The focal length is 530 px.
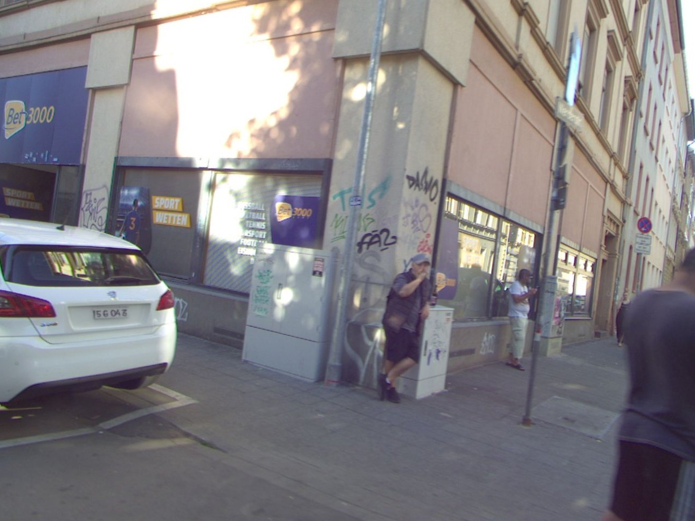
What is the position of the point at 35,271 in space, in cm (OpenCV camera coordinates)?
(-225, 8, 399)

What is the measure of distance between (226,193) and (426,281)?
11.8 ft

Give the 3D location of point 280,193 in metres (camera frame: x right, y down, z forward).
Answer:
(-0.92, -0.90, 7.49)

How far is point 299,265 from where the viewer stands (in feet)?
21.1

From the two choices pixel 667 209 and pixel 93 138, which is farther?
pixel 667 209

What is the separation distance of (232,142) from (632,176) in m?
18.5

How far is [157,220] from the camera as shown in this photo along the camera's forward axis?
8.93 metres

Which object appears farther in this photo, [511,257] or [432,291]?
[511,257]

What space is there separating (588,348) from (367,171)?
10.3m

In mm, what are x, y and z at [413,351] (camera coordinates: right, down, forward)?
(743, 969, 5873)

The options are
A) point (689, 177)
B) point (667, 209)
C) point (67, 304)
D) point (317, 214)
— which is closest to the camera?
point (67, 304)

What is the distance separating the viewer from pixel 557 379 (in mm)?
8724

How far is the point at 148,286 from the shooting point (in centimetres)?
465

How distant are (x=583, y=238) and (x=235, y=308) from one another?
1053cm

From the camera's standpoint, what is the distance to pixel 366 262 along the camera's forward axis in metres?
6.52

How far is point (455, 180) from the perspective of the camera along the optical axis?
7.33 m

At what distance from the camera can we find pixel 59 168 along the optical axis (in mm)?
10801

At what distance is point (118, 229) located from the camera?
31.1 ft

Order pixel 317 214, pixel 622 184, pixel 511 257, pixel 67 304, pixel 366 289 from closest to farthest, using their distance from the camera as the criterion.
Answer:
1. pixel 67 304
2. pixel 366 289
3. pixel 317 214
4. pixel 511 257
5. pixel 622 184

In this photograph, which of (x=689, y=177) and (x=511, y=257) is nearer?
(x=511, y=257)

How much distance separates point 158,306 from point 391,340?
8.10 ft

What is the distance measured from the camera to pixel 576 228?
44.5 feet

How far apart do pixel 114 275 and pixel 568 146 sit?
15.3ft
